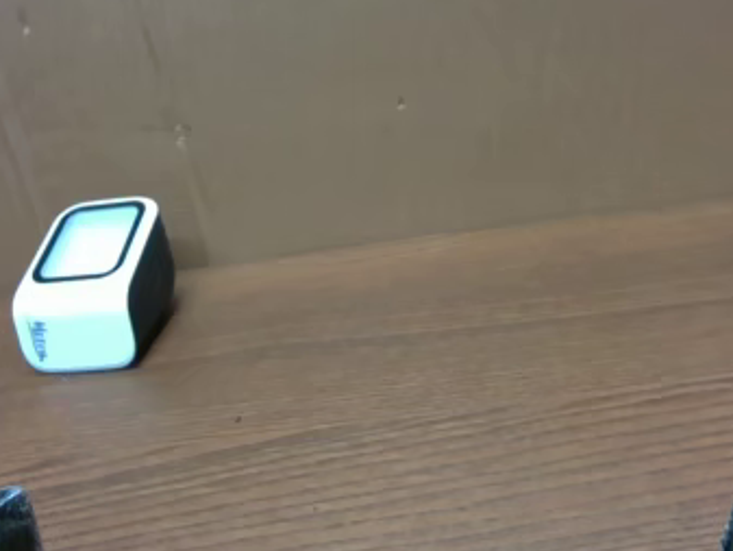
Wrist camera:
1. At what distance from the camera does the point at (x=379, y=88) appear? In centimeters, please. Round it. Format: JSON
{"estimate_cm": 59}
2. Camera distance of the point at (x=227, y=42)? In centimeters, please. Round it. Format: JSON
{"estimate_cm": 58}
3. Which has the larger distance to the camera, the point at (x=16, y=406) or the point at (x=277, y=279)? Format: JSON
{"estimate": "point at (x=277, y=279)"}
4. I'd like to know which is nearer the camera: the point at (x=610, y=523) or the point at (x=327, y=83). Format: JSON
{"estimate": "point at (x=610, y=523)"}
